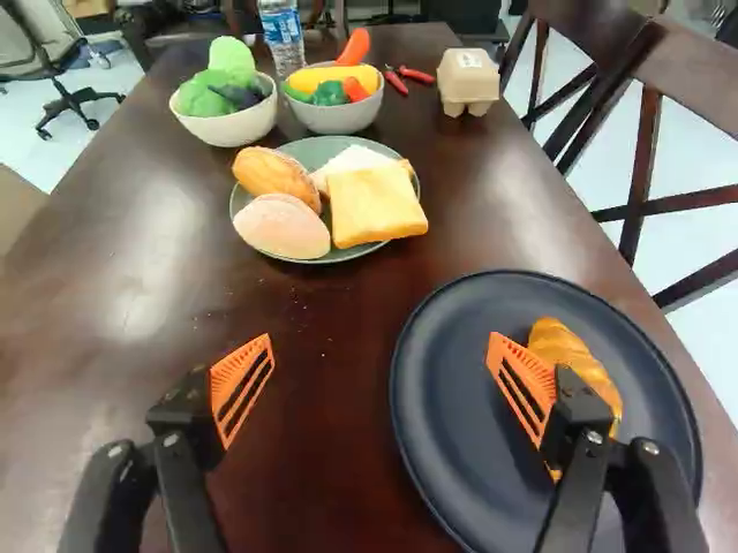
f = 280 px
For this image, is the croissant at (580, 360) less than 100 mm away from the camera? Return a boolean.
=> False
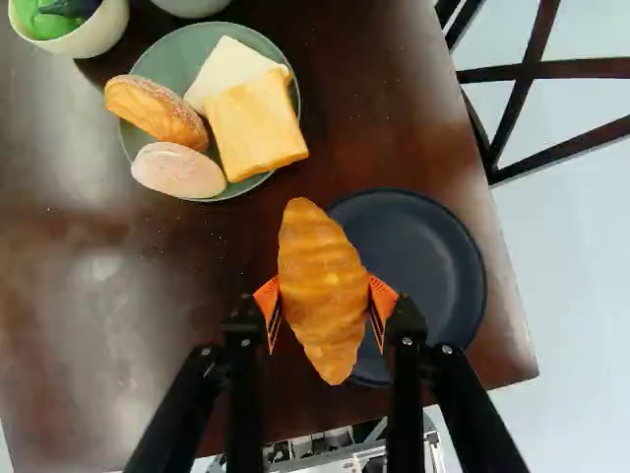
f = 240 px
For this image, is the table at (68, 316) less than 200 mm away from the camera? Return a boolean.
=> False
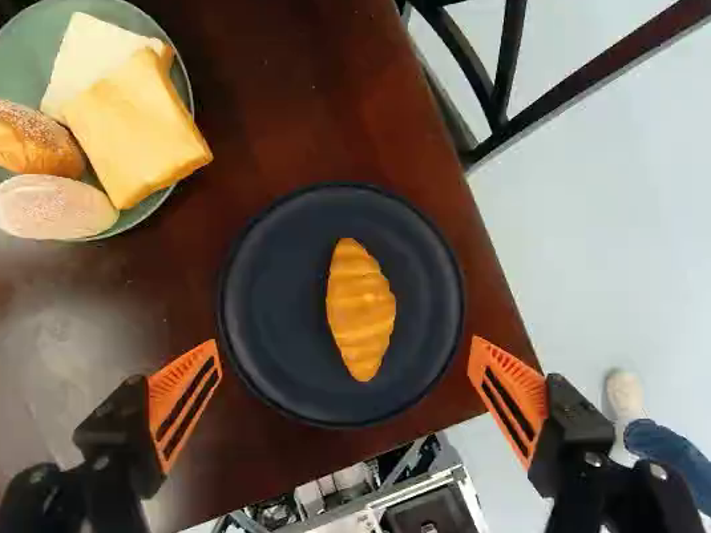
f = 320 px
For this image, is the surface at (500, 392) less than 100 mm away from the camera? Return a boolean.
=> False
